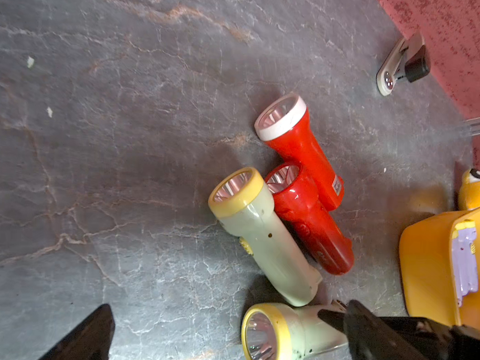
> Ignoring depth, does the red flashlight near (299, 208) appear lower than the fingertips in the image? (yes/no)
No.
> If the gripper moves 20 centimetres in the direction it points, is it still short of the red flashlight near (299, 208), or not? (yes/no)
No.
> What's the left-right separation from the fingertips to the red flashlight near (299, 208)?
Right by 0.060 metres.
